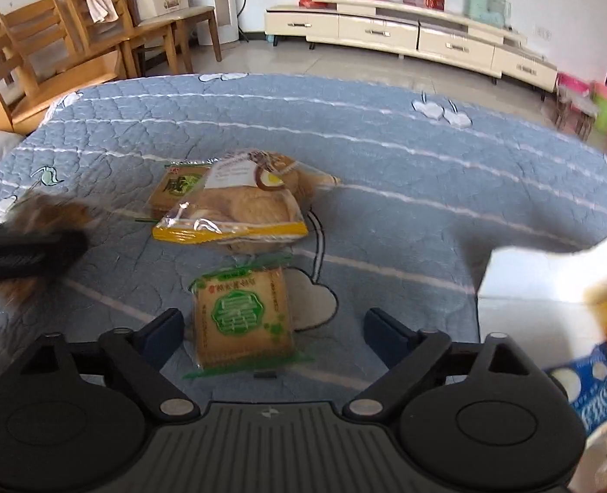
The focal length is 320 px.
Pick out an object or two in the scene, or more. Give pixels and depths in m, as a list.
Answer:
- green-labelled cracker pack (243, 319): 0.123 m
- white box (542, 290): 0.165 m

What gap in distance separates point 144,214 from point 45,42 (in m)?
1.733

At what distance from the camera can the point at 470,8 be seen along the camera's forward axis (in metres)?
1.622

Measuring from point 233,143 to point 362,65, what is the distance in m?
2.056

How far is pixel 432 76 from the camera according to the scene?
1849 millimetres

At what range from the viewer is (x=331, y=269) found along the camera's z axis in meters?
0.182

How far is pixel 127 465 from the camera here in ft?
0.120

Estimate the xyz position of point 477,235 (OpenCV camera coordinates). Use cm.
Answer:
(12.0, -0.6, 19.9)

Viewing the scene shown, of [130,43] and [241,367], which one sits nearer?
[241,367]

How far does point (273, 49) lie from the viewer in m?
2.146

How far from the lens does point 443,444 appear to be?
0.045 meters

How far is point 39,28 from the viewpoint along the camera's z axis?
90.5cm

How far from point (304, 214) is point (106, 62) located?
1025 millimetres

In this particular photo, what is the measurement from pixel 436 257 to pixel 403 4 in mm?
2324

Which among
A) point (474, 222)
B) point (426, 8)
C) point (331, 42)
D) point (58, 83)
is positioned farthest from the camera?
point (331, 42)

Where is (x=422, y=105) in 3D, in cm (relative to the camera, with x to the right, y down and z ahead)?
(14.0, -16.1, 33.0)

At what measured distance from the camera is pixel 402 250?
191 mm

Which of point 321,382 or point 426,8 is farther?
point 426,8
